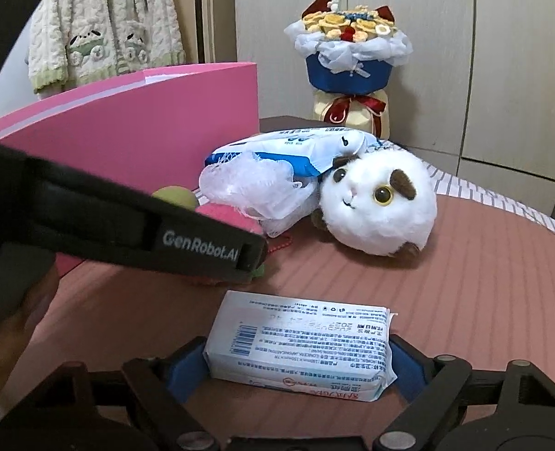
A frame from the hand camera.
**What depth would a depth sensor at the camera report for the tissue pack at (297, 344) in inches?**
5 in

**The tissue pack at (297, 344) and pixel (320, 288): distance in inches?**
3 in

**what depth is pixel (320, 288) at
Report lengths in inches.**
8 in

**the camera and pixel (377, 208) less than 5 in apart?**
Nope

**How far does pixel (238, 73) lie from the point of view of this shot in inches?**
13 in

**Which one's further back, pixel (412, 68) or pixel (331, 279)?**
Pixel (412, 68)

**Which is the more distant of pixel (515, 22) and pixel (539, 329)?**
Pixel (515, 22)

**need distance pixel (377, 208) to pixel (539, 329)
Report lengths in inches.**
5 in

